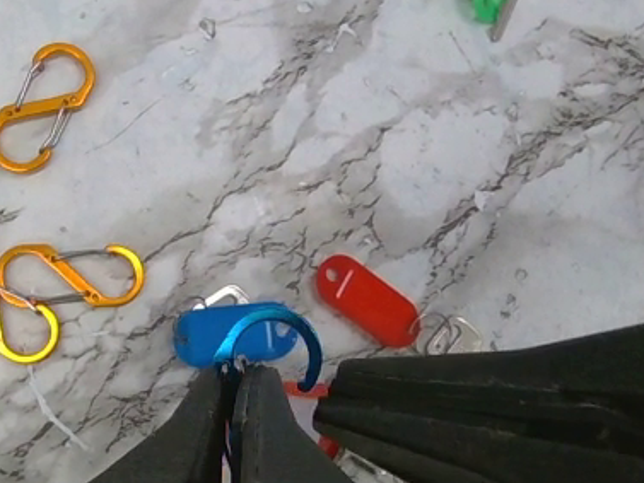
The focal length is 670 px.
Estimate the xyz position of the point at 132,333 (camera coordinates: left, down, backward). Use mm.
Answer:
(70, 34, -240)

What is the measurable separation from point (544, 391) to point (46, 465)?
189 mm

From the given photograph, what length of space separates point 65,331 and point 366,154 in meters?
0.138

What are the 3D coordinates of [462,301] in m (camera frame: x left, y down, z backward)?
(-0.058, 0.025, -0.286)

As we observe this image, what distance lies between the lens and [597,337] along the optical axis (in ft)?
0.321

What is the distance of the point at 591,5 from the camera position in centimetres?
32.9

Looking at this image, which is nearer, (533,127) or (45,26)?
(45,26)

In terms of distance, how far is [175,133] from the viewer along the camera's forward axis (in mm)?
256

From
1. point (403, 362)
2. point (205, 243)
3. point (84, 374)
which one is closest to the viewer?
point (403, 362)

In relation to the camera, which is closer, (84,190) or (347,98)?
(84,190)

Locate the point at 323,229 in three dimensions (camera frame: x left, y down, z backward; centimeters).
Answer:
(0.0, -0.4, -27.0)

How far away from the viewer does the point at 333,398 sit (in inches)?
5.01

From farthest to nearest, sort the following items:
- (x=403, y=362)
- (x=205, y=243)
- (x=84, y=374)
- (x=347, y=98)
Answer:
(x=347, y=98), (x=205, y=243), (x=84, y=374), (x=403, y=362)

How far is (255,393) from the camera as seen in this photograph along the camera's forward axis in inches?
4.67

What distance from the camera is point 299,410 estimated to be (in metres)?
0.258

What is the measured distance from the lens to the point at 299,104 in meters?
0.274

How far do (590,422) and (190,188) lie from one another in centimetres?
19.0

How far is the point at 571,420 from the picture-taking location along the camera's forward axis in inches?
3.66

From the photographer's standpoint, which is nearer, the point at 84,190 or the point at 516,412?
the point at 516,412

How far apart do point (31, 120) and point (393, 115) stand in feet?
0.470

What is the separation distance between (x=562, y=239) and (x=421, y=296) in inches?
2.94

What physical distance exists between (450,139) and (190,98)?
4.37 inches

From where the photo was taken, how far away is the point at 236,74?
267 millimetres
